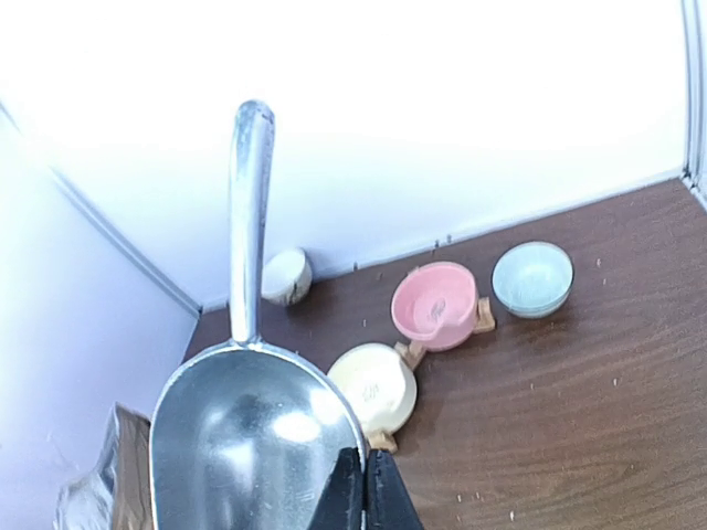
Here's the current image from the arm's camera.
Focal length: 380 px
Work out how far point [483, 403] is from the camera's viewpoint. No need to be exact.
0.44m
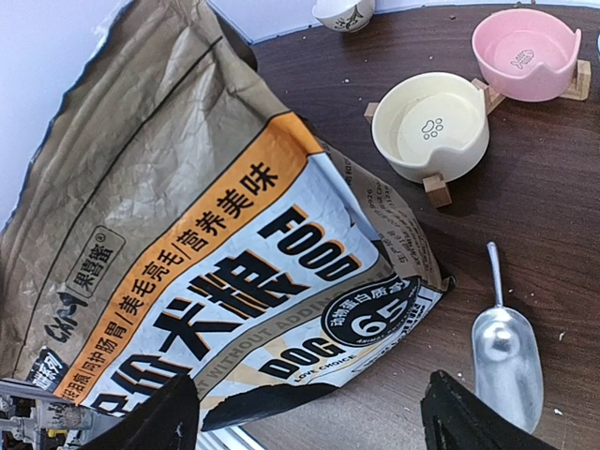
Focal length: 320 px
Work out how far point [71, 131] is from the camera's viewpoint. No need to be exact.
0.07m
